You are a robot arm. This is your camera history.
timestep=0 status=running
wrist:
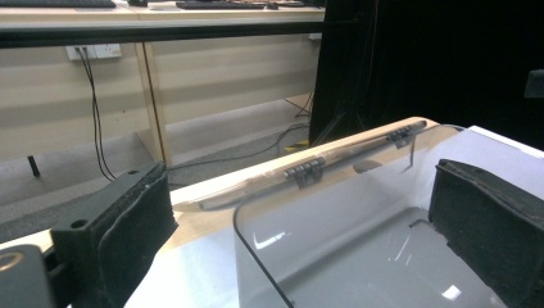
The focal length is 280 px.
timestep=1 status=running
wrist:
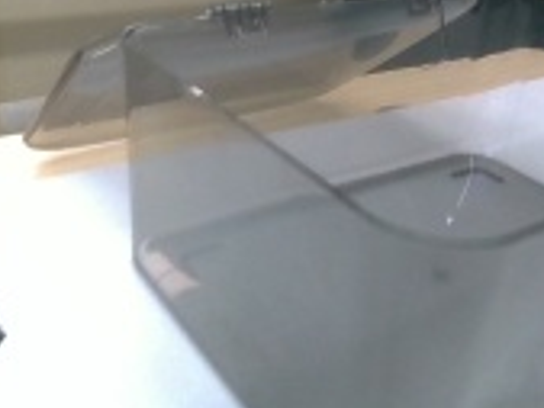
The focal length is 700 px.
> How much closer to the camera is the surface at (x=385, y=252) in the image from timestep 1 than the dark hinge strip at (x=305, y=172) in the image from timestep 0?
2.8 centimeters
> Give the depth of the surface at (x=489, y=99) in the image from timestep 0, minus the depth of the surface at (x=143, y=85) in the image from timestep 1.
75.2 centimeters
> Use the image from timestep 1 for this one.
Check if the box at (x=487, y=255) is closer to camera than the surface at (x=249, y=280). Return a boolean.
true
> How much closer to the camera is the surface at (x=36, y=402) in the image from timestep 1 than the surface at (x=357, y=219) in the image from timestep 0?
4.0 centimeters
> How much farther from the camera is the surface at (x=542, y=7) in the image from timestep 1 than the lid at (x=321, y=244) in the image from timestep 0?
10.8 centimeters
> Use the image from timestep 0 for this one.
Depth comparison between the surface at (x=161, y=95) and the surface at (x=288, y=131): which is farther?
the surface at (x=288, y=131)
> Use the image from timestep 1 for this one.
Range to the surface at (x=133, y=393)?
around 23.3 centimeters
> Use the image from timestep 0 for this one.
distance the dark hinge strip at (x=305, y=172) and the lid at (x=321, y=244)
around 9.8 centimeters
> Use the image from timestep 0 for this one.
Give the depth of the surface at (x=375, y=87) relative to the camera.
around 136.5 centimeters
